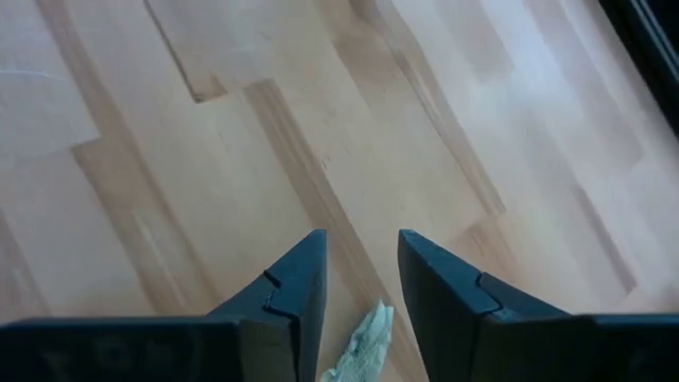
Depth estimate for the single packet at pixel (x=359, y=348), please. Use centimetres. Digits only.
16
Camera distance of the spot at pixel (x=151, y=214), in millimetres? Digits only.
154
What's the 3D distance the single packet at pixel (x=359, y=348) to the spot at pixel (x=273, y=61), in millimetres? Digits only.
156
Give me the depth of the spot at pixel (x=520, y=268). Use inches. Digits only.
8
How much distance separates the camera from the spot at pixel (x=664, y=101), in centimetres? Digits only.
30
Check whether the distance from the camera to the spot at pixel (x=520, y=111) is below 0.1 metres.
no
